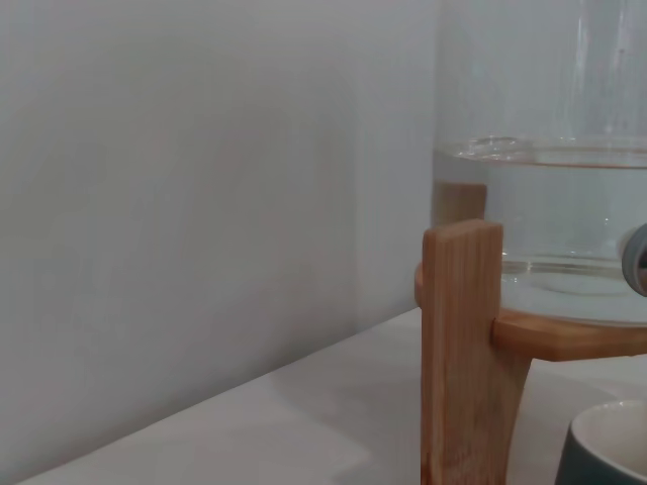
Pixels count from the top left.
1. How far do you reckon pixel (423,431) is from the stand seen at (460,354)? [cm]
3.8 centimeters
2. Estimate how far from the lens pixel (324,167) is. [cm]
44.6 centimeters
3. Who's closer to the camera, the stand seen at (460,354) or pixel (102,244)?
The stand seen at (460,354)
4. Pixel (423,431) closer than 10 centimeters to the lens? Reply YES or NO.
NO
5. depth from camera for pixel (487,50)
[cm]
28.3 centimeters
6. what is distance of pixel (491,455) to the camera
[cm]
27.0 centimeters
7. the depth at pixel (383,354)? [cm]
45.7 centimeters
